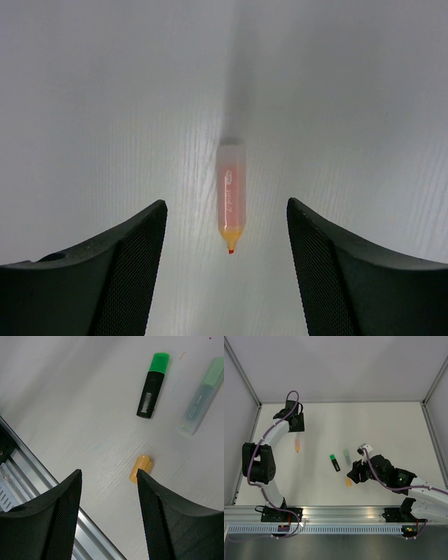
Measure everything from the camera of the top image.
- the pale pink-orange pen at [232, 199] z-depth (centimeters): 24.7
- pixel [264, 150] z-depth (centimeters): 24.2
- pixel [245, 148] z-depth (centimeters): 24.2
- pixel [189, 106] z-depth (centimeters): 23.9
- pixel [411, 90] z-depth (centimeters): 21.8
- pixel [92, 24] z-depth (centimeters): 23.2
